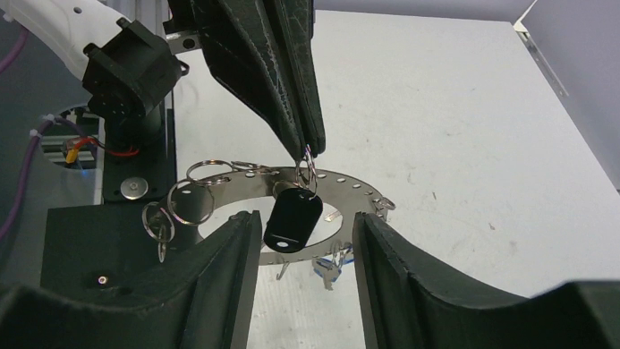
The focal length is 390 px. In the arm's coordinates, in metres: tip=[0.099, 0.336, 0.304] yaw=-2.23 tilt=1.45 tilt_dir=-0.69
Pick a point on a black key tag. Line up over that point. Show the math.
Black key tag: pixel (296, 211)
Going straight down, the gripper lands at: (298, 234)
Error right in the image ≈ -0.002 m
Error up in the image ≈ 0.007 m
Image right, in the arm's axes = (cos(yaw), sin(yaw)) = (cos(-2.23), sin(-2.23)) = (-0.612, -0.790)
Image up, in the arm's axes = (-sin(yaw), cos(yaw)) = (0.790, -0.612)
Move = error right × image right + error up × image up = -0.002 × (-0.612, -0.790) + 0.007 × (0.790, -0.612) = (0.007, -0.003) m
Target = tip + move = (0.099, 0.336) + (0.007, -0.003) = (0.106, 0.333) m
Distance to move = √(0.007² + (-0.003)²) = 0.008 m
Lined up to begin with (within 0.02 m)? 0.008 < 0.02, so yes
